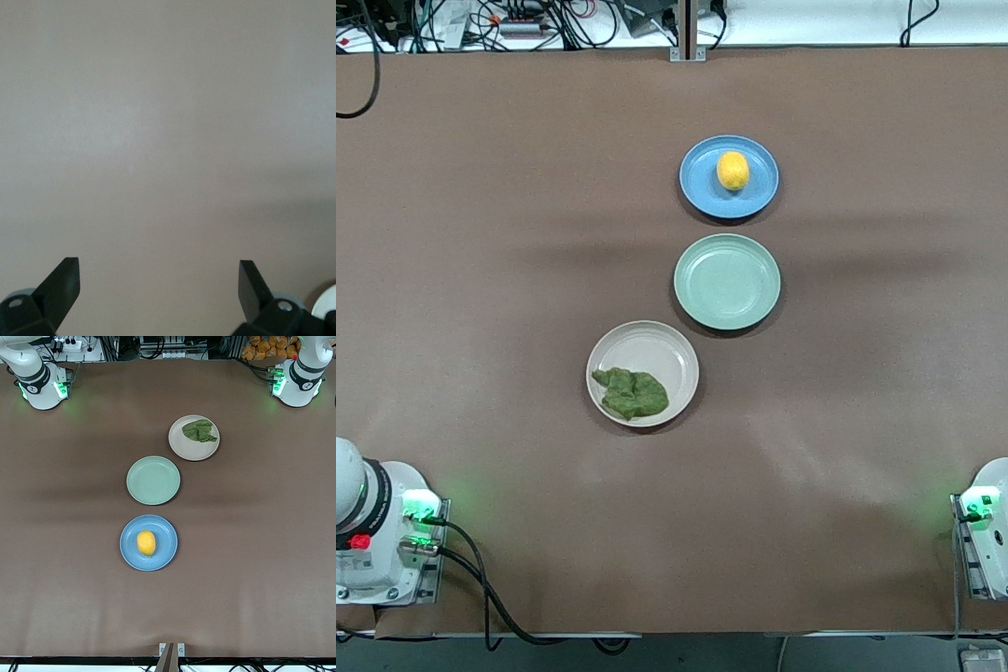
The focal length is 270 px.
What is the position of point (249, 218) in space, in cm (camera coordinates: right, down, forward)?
(17.6, 11.0, 57.8)

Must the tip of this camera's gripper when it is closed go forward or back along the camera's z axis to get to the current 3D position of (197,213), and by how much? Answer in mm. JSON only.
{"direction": "forward", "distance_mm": 424}

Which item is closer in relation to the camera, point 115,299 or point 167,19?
point 167,19

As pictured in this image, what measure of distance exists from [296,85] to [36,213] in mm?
632

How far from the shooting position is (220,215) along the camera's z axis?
0.58 m

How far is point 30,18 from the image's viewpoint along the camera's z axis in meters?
0.59

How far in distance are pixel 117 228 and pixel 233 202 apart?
26.2 cm

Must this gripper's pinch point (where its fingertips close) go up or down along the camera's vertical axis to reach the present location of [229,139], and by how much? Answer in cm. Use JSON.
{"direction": "up", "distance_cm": 12.4}

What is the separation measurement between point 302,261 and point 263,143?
0.884 feet

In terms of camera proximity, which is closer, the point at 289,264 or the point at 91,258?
the point at 289,264

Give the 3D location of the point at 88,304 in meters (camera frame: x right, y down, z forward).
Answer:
(-0.184, 0.315, 0.626)

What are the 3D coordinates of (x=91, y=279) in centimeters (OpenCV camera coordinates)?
(-17.5, 25.6, 62.1)

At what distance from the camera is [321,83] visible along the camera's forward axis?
547 millimetres

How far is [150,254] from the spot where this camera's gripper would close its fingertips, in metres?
0.46

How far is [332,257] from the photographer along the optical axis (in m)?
0.57

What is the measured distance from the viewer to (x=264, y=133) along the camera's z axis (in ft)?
1.85

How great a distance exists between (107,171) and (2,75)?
12.46 inches

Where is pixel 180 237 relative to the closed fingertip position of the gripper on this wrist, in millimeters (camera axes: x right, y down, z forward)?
(32, 89, 431)

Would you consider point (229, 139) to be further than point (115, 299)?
No

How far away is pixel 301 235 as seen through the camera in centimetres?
57.0

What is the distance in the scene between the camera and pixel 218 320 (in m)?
0.60

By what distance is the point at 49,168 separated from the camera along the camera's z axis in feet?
2.01

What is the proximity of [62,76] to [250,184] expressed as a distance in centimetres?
46.8

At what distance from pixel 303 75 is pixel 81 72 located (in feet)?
1.53

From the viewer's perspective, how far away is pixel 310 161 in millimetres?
559
